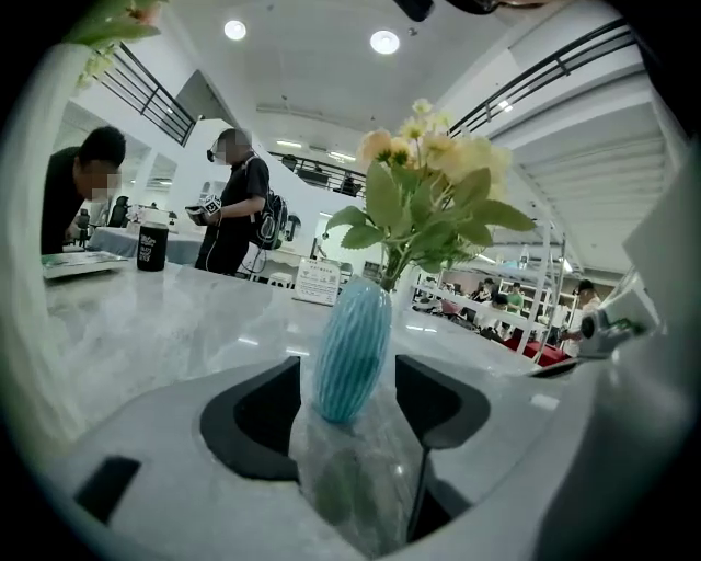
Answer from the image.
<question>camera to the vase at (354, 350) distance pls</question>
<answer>It's roughly 10.5 centimetres from the lens.</answer>
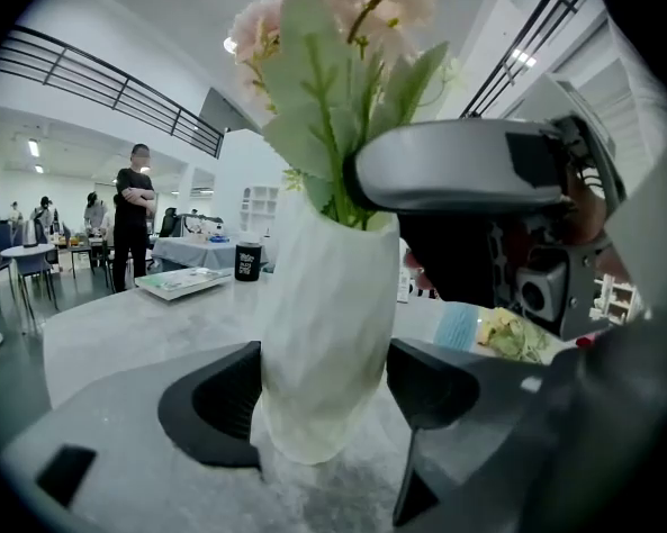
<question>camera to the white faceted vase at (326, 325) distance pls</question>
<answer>It's roughly 6.5 centimetres from the lens.</answer>
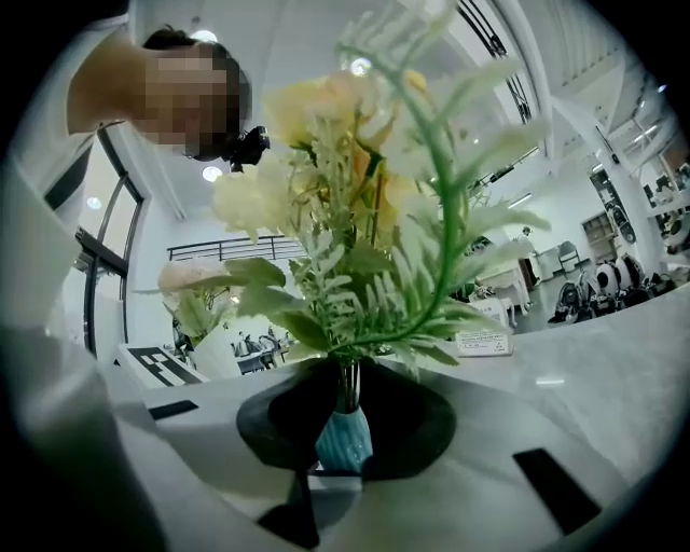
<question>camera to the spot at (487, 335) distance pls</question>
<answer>It's roughly 26.5 centimetres from the lens.</answer>
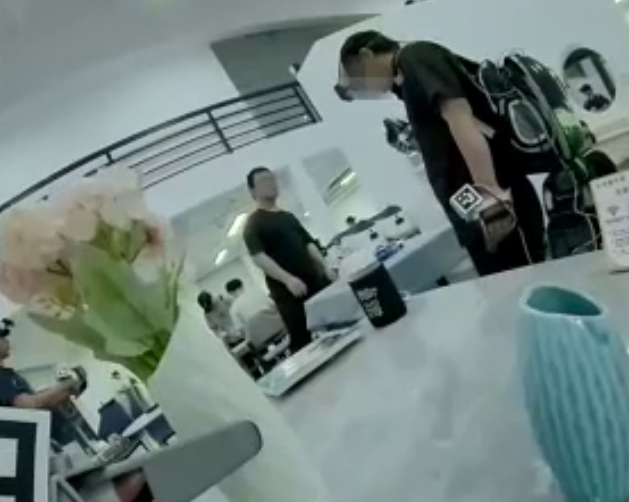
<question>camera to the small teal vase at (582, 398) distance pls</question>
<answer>It's roughly 10.9 centimetres from the lens.</answer>
